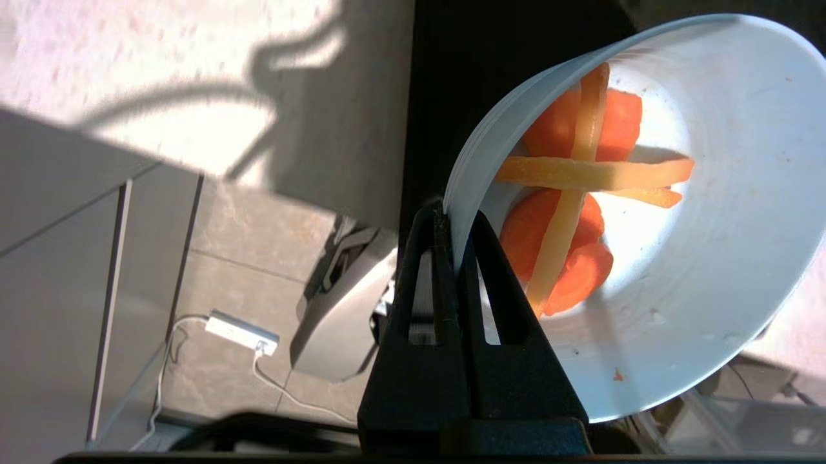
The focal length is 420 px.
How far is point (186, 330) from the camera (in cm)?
122.9
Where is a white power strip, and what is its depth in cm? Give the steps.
Position in the image: (224, 326)
Endpoints: (208, 319), (276, 346)
Size in pixels = sqrt((276 - 208)**2 + (346 - 319)**2) = 73 px
Real size ~ 20.9 cm
Distance = focal length * real size / size in pixels = 420 * 20.9 / 73 = 120.2 cm
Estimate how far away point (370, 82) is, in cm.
21.2
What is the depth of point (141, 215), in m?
0.747
